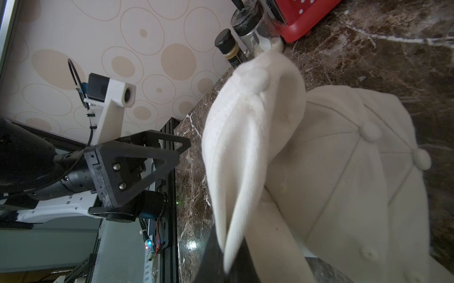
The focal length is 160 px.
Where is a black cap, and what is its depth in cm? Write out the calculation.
Location: (224, 42)
Edge pixels: (218, 34), (232, 48)
Size in the image = √((232 - 218)² + (48 - 34)²) = 20 px
True size ≈ 4.0 cm
Distance from the camera = focal length × true size / size in the image = 160 × 4.0 / 20 = 32.0 cm
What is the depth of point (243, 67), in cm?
8.1
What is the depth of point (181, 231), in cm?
35.4
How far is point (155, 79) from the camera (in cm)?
51.1
